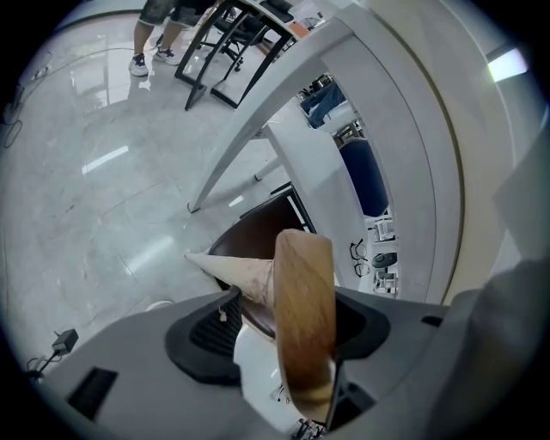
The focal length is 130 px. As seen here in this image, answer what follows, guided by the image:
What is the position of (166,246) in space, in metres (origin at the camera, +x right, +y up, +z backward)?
(-0.506, -0.105, -0.483)

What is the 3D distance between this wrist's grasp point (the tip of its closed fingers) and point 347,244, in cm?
31.9

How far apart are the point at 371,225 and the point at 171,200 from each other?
3.436 metres

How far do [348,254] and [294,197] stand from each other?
0.301 meters

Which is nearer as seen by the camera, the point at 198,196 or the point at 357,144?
the point at 198,196

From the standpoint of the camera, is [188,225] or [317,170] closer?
[317,170]

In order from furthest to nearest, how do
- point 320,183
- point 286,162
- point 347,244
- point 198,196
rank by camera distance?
point 198,196
point 347,244
point 320,183
point 286,162

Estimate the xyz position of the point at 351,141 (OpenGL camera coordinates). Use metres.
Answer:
(0.375, 0.413, -0.536)

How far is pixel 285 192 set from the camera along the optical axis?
21.57 inches

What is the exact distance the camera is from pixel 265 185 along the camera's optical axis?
0.963 m

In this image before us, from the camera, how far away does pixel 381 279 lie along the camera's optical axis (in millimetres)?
3515

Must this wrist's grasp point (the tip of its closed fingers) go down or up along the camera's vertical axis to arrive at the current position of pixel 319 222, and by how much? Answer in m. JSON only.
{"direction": "up", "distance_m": 0.056}

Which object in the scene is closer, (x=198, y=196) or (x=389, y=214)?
(x=198, y=196)

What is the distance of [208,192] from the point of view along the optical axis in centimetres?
43.7

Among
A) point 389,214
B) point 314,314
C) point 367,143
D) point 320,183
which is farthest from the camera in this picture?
point 389,214

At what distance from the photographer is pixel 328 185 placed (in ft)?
1.104

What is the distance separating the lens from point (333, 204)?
0.334m

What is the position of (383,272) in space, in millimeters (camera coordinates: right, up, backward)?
(3758, -1751, -3663)

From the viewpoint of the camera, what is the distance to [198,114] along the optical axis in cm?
66.1

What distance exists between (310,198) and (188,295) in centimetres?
67.3

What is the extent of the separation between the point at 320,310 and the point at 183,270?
668 millimetres

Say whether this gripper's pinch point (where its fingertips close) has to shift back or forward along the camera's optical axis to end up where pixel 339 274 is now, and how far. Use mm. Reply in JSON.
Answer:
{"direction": "forward", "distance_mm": 194}

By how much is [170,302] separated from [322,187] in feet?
2.465

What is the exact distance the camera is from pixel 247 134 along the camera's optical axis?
20.8cm

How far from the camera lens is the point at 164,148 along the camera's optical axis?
0.514 meters

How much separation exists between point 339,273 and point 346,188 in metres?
0.327

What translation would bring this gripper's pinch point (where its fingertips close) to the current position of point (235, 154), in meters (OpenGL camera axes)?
(-0.102, 0.212, -0.159)
